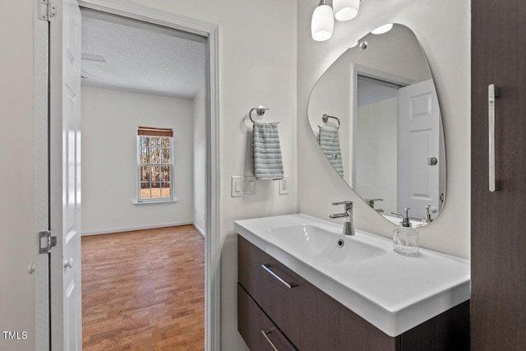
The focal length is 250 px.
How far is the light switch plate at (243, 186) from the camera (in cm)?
156.5
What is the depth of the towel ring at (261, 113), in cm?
157.4
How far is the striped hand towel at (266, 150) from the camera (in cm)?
155.7
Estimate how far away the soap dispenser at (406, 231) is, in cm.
96.0
